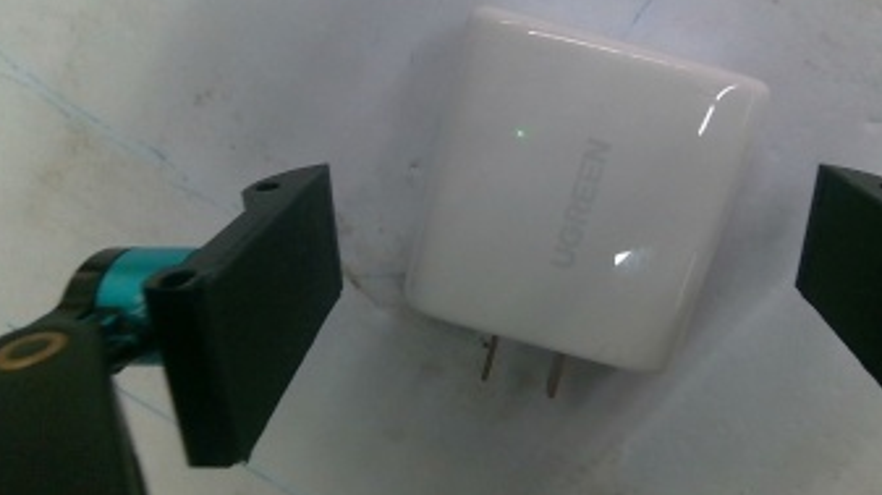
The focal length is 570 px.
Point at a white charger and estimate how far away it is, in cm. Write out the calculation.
Location: (598, 132)
Edge pixels: (541, 344), (622, 46)
Size in pixels = sqrt((622 - 541)**2 + (344 - 46)**2) = 309 px
Real size ~ 4.7 cm
Distance = focal length * real size / size in pixels = 570 * 4.7 / 309 = 8.7 cm
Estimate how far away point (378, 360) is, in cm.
12.2
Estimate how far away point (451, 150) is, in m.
0.085
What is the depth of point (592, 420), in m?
0.122
